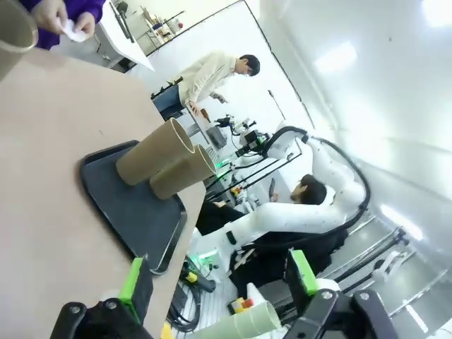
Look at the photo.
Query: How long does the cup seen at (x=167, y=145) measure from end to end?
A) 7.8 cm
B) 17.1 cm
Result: B
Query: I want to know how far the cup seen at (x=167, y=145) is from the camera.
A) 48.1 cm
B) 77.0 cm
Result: A
